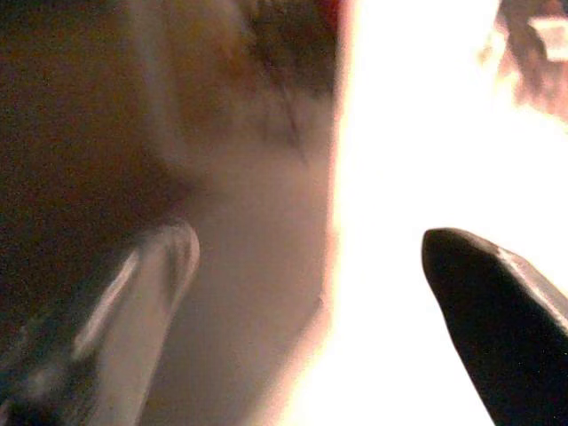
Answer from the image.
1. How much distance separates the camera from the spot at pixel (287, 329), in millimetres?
801
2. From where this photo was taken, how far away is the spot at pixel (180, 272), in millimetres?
96
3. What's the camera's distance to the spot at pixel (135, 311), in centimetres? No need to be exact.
7
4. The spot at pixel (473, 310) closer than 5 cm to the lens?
No.
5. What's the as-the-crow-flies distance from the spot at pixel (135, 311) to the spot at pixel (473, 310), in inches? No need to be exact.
3
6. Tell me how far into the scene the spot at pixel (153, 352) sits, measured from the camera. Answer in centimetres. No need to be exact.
8
